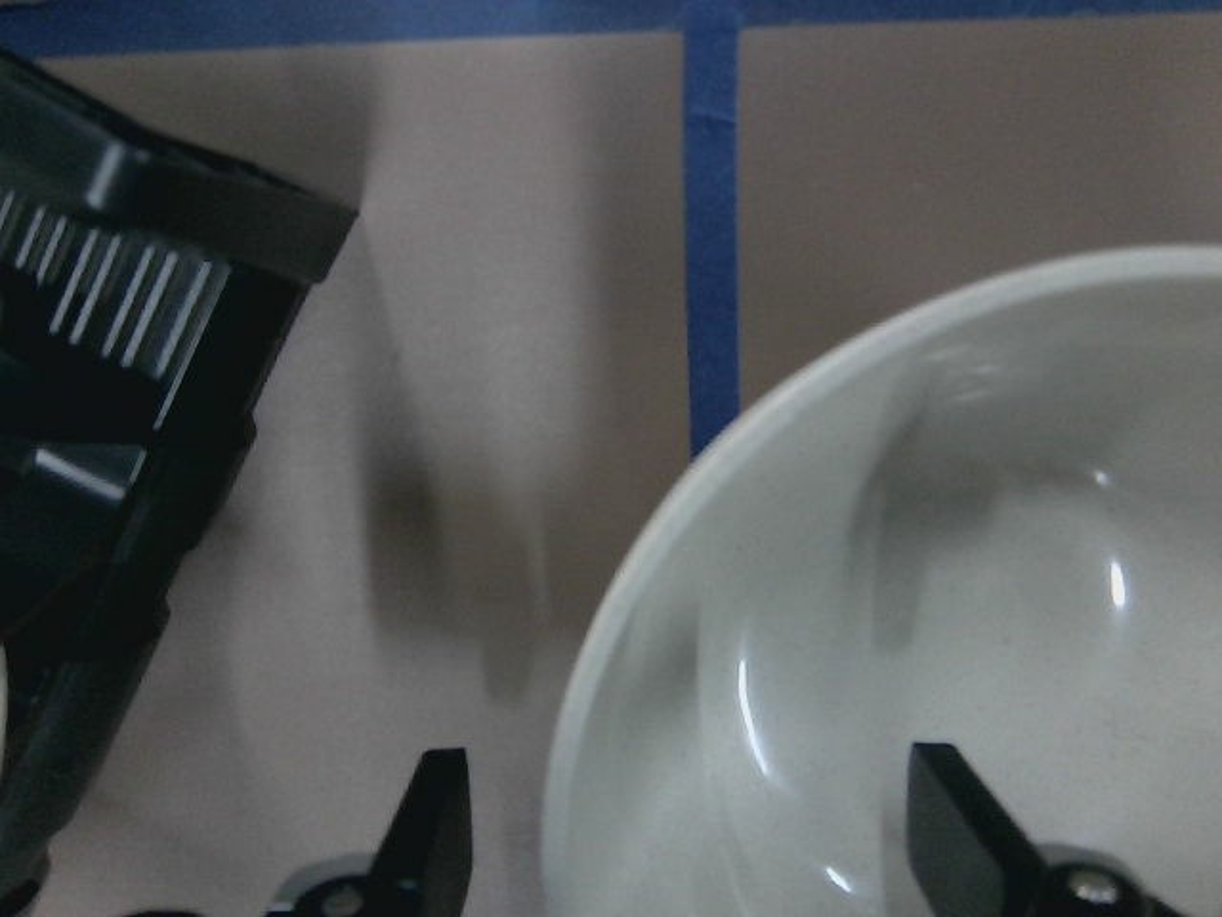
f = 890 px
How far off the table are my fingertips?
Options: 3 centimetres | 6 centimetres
3 centimetres
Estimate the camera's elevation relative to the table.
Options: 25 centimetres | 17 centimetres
17 centimetres
